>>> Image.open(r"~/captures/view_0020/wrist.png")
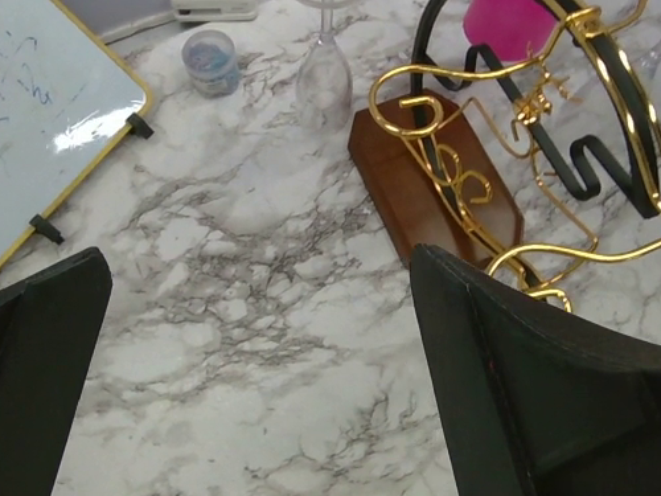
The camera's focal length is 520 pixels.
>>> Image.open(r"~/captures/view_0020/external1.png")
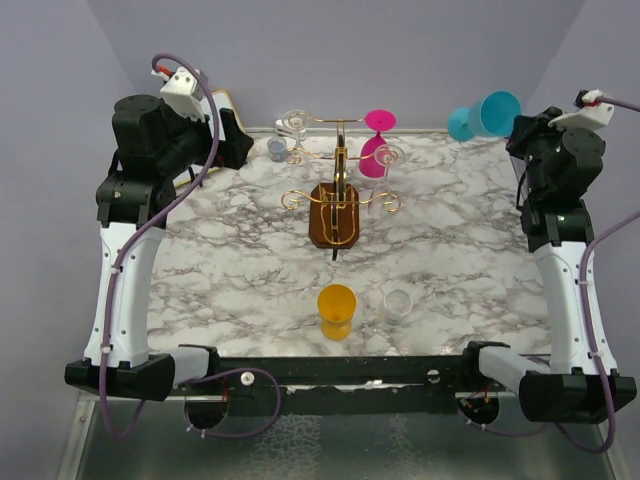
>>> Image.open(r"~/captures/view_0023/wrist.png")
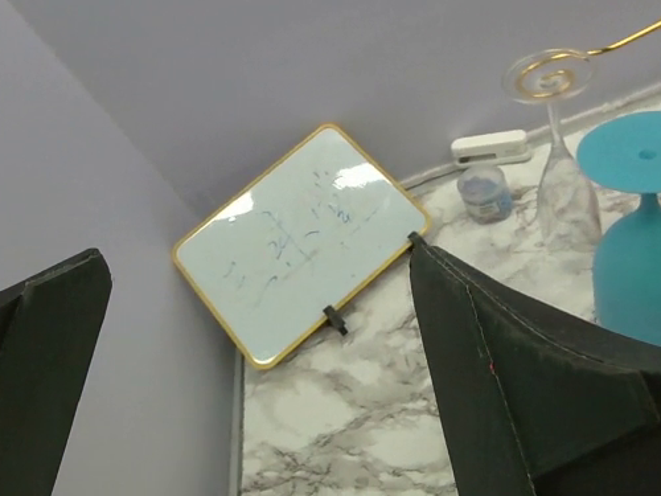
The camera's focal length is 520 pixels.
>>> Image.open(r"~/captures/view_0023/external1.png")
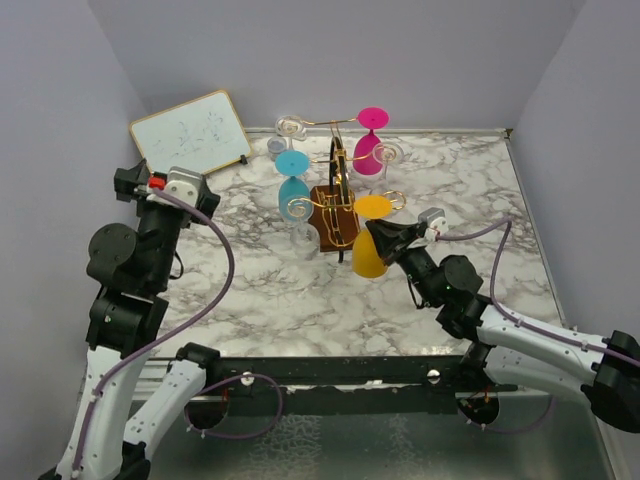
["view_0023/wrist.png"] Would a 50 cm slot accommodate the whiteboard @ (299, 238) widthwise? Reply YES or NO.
YES.
